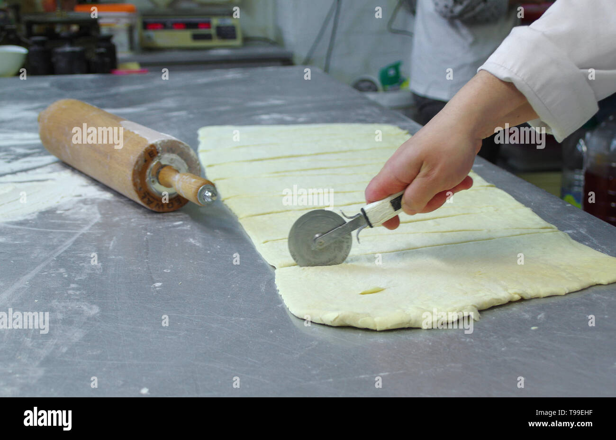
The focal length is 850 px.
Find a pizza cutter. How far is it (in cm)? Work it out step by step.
Position in the image: (336, 232)
Edge pixels: (289, 251), (402, 201)
Apparent span = sqrt((402 - 289)**2 + (251 - 201)**2) = 124 px
Actual span ~ 13.6 cm
Distance from the camera = focal length * actual span / apparent span = 850 * 13.6 / 124 = 93.2 cm
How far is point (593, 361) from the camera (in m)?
0.799
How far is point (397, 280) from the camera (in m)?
0.926
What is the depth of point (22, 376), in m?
0.784
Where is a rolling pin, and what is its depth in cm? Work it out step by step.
Position in the image: (124, 156)
Edge pixels: (39, 115), (215, 197)
Apparent span = sqrt((215 - 39)**2 + (197 - 115)**2) = 194 px
Actual span ~ 25.7 cm
Distance from the camera = focal length * actual span / apparent span = 850 * 25.7 / 194 = 112.6 cm
